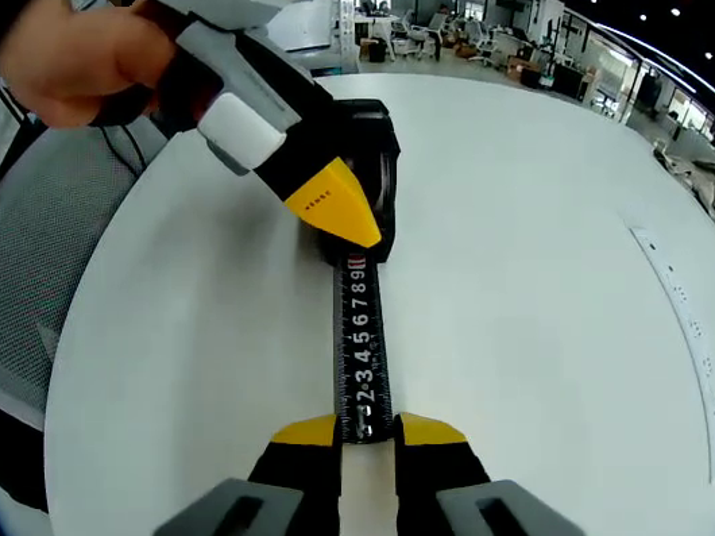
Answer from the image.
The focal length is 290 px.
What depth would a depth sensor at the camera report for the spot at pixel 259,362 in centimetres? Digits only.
14.2
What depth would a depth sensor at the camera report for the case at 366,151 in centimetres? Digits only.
13.3
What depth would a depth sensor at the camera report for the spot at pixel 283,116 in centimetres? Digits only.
9.9
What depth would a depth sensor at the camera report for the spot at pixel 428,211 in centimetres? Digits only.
20.8
